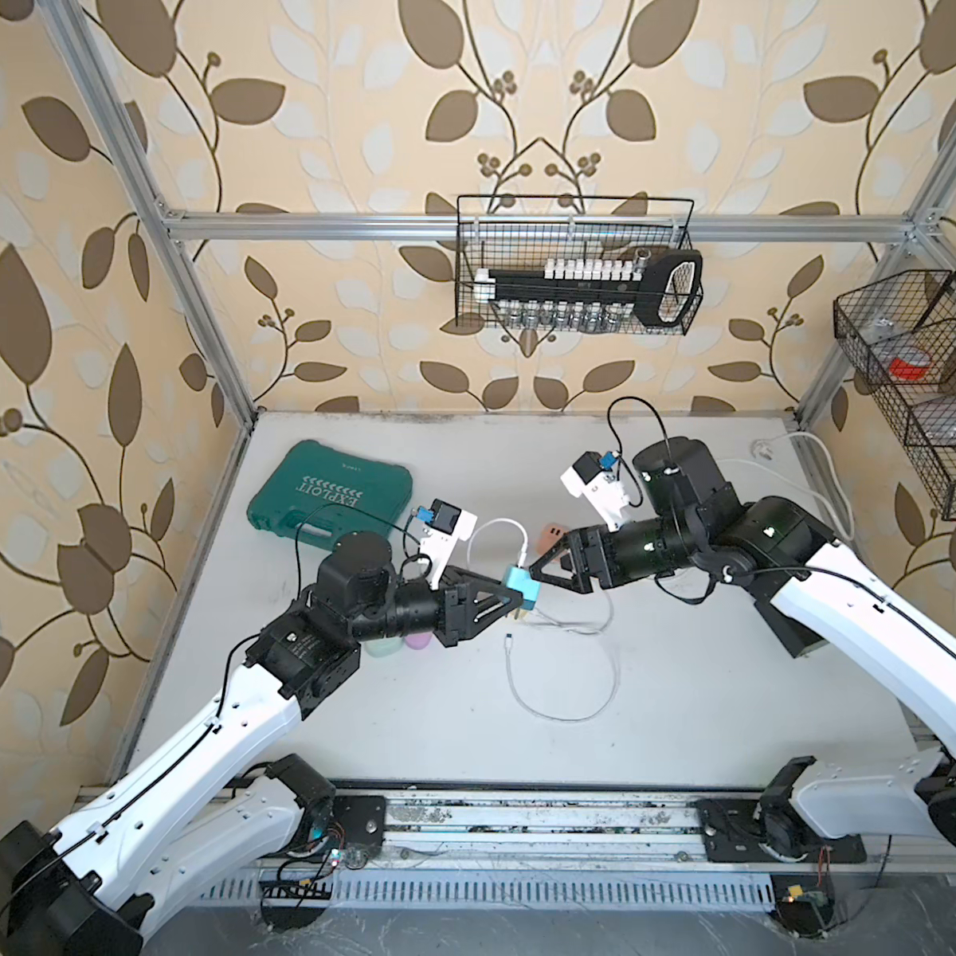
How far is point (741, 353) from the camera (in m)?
1.139
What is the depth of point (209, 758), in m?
0.462
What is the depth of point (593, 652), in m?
0.899
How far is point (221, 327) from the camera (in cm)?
110.7
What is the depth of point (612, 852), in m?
0.742
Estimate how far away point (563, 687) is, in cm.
87.7
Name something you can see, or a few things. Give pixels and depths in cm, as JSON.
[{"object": "white cable of yellow charger", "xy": [612, 644], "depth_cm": 91.6}, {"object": "white power strip cord", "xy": [762, 448], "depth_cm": 113.1}, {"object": "green plastic tool case", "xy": [315, 495], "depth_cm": 104.0}, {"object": "black socket set rail", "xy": [523, 299], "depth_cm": 86.9}]
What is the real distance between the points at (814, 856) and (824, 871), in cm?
1.8
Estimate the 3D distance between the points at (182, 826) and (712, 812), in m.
0.629
